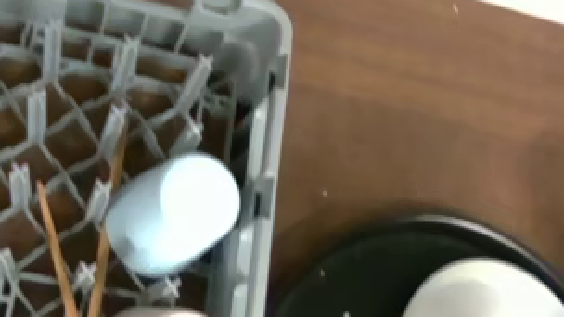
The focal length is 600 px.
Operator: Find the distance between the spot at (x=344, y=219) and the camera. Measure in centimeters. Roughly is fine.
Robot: The spot at (x=344, y=219) sits about 53 centimeters away.
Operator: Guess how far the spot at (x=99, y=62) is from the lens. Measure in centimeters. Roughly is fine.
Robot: 48 centimeters or so.
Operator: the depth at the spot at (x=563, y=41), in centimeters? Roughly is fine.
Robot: 71 centimeters from the camera.
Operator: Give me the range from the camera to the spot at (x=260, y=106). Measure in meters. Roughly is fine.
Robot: It's about 0.44 meters away.
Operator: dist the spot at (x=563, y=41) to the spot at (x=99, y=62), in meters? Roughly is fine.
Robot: Best guess: 0.50 meters.
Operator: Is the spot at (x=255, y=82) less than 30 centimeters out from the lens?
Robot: No
